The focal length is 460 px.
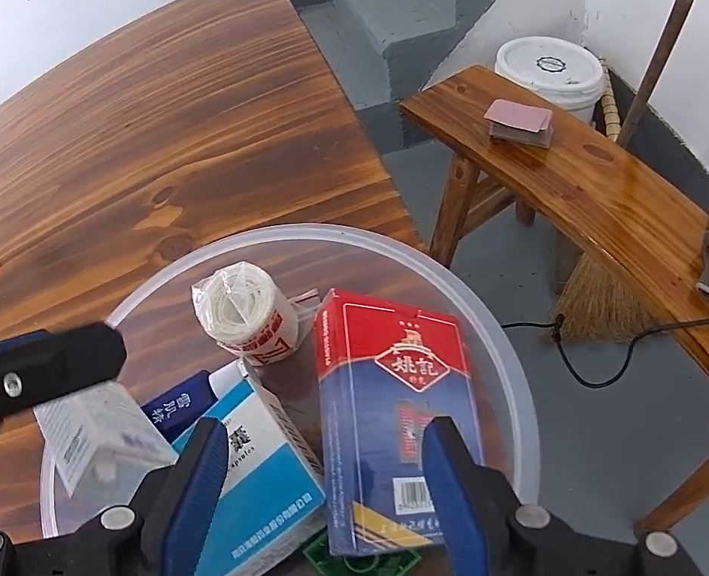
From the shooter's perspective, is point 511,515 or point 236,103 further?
point 236,103

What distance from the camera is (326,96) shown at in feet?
1.151

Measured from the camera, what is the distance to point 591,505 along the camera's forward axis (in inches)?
30.59

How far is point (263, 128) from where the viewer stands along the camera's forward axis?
1.129ft

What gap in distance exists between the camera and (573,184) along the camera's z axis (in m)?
0.639

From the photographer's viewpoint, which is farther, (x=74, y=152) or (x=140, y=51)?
(x=140, y=51)

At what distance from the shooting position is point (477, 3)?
41.20 inches

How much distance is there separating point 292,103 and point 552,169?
0.474 m

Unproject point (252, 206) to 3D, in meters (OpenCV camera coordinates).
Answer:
(-0.066, -0.053, 0.293)

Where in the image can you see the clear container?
(513, 398)

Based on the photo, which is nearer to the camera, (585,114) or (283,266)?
(283,266)

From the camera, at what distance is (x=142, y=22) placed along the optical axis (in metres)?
0.660

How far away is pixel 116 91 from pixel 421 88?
0.964 meters

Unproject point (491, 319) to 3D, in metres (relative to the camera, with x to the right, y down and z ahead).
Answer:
(0.054, 0.012, 0.177)

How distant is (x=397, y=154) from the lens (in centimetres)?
138.0

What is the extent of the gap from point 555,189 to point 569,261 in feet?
1.610

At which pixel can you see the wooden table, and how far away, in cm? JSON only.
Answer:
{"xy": [122, 135], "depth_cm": 40.6}

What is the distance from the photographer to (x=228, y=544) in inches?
5.54

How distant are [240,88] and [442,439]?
38.6cm
